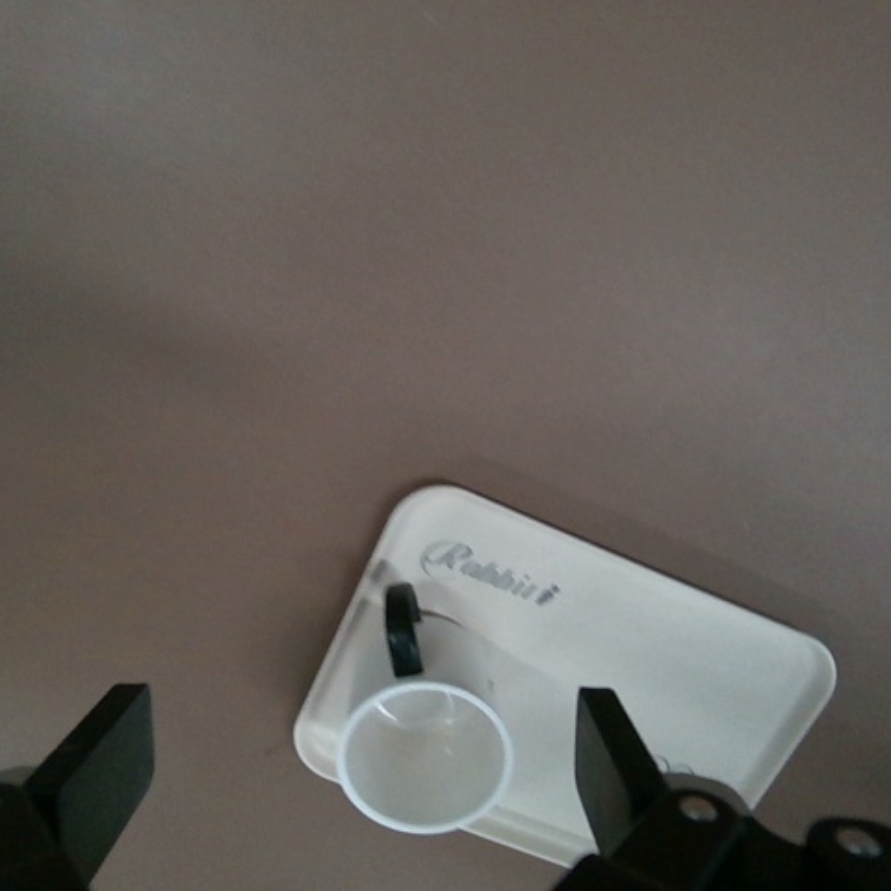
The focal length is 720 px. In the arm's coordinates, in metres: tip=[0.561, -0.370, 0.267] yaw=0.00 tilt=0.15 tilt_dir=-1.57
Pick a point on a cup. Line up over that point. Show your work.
Cup: pixel (426, 752)
Where the gripper would land: (390, 449)
Error right in the image ≈ 0.018 m
Error up in the image ≈ -0.202 m
Image right, in the arm's axes = (cos(yaw), sin(yaw)) = (cos(0.00), sin(0.00)) = (1.000, 0.000)
Image up, in the arm's axes = (-sin(yaw), cos(yaw)) = (0.000, 1.000)
Move = error right × image right + error up × image up = 0.018 × (1.000, 0.000) + (-0.202) × (0.000, 1.000) = (0.018, -0.202) m
Goal = tip + move = (0.561, -0.370) + (0.018, -0.202) = (0.579, -0.572) m
Length of the move = √(0.018² + (-0.202)²) = 0.203 m
Lined up before the move (within 0.02 m)? 0.203 ≥ 0.02, so no
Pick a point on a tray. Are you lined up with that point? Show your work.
Tray: pixel (684, 650)
Where the gripper would land: (390, 449)
Error right in the image ≈ 0.186 m
Error up in the image ≈ -0.137 m
Image right, in the arm's axes = (cos(yaw), sin(yaw)) = (cos(0.00), sin(0.00)) = (1.000, 0.000)
Image up, in the arm's axes = (-sin(yaw), cos(yaw)) = (0.000, 1.000)
Move = error right × image right + error up × image up = 0.186 × (1.000, 0.000) + (-0.137) × (0.000, 1.000) = (0.186, -0.137) m
Goal = tip + move = (0.561, -0.370) + (0.186, -0.137) = (0.747, -0.507) m
Length of the move = √(0.186² + (-0.137)²) = 0.231 m
Lined up (within 0.02 m)? 0.231 ≥ 0.02, so no
